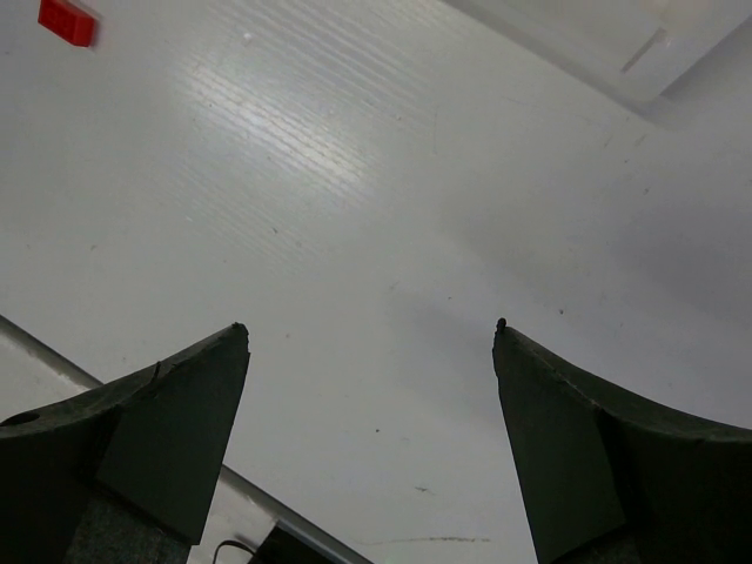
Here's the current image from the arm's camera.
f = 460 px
Input: How far does the small red lego lie from the point of view of this shot? No need to be exact. Spell it out.
Output: twenty-four centimetres
Input: For alignment with the small red lego, is a rightward move of the end effector required?
Output: no
